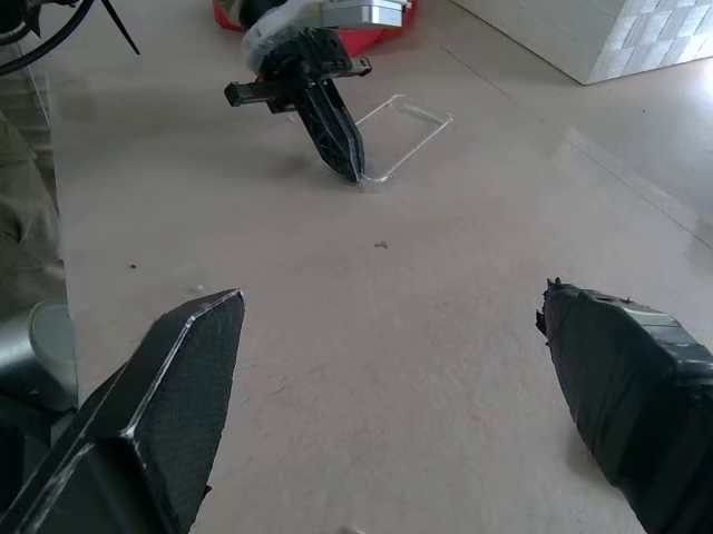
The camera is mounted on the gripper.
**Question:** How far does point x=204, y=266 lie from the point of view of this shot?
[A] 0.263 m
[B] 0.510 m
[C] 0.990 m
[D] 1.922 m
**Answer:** [A]

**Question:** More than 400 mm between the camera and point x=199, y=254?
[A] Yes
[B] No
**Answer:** [B]

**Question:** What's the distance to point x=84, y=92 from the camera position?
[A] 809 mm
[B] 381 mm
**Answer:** [B]

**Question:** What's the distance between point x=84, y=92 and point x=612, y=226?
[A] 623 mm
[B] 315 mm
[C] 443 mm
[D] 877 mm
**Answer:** [C]

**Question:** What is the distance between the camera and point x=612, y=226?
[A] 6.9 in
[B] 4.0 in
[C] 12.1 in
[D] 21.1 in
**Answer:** [C]

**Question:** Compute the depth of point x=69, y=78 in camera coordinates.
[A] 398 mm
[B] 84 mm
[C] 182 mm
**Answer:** [A]

